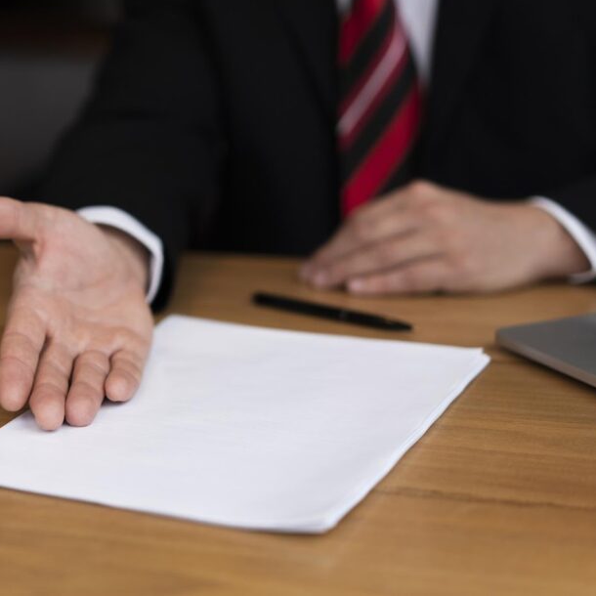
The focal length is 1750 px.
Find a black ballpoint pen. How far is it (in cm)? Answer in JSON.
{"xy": [330, 313], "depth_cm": 126.4}
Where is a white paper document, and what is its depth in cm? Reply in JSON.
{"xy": [237, 428], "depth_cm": 103.0}
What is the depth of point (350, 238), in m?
1.374
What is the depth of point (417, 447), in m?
1.017
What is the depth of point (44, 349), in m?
1.123
